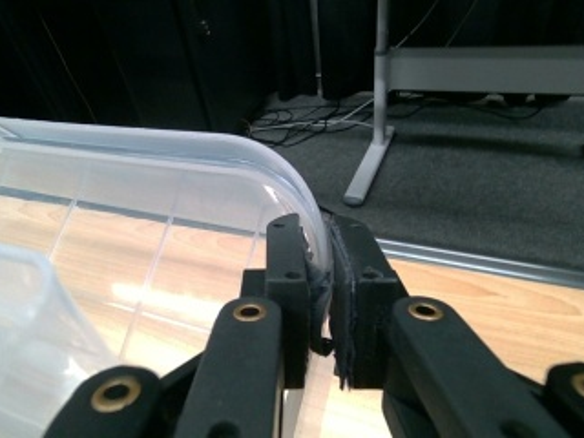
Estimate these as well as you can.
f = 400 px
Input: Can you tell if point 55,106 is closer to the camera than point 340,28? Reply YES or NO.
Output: YES
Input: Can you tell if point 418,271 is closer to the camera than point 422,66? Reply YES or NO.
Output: YES
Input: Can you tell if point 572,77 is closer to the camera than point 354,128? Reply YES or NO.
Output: YES
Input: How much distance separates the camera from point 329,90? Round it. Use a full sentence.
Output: The depth of point 329,90 is 2.0 meters.
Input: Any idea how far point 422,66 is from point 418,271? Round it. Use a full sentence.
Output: The estimated distance from point 418,271 to point 422,66 is 1.3 meters.
